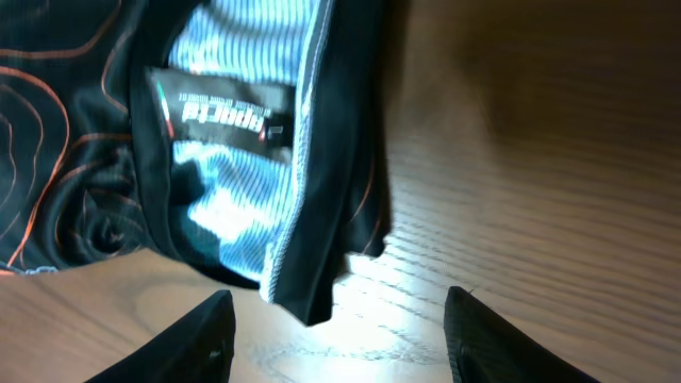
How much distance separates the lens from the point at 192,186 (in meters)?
0.157

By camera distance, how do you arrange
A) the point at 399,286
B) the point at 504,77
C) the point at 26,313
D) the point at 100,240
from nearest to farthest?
the point at 504,77
the point at 399,286
the point at 100,240
the point at 26,313

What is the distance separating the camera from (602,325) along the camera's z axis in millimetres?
137

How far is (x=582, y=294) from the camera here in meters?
0.136

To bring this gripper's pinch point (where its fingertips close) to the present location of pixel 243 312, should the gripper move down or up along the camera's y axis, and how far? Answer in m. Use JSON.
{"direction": "down", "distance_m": 0.032}

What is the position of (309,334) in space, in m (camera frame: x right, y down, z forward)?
(-0.015, 0.076, 0.181)

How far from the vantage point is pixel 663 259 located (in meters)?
0.124

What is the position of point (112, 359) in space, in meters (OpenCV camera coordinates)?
(-0.156, 0.117, 0.237)

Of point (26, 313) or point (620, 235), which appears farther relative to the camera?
point (26, 313)

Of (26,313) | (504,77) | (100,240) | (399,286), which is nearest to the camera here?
(504,77)

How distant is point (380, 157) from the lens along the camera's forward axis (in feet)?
0.467

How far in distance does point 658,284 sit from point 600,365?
42 millimetres

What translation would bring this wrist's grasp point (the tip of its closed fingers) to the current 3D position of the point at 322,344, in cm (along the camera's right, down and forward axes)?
(-0.7, 4.6, 8.5)

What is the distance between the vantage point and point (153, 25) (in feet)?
0.479

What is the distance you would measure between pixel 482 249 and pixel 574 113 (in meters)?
0.060

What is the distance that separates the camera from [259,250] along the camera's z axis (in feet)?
0.515

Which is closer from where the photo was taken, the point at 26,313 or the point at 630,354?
the point at 630,354

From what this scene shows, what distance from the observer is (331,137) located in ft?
0.415

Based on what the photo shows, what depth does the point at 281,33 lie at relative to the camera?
132mm

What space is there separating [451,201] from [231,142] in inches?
3.68

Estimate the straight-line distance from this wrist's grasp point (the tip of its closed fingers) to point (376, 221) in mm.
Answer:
59

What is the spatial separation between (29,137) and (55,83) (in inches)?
1.18

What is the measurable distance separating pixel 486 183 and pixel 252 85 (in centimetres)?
9.9

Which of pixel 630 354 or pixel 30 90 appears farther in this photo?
pixel 30 90

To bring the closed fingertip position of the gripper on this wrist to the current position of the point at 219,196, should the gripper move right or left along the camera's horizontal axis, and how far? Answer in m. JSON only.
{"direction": "left", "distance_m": 0.052}

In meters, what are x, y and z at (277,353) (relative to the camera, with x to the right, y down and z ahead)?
(-0.033, 0.091, 0.191)

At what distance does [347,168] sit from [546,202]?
0.076 m
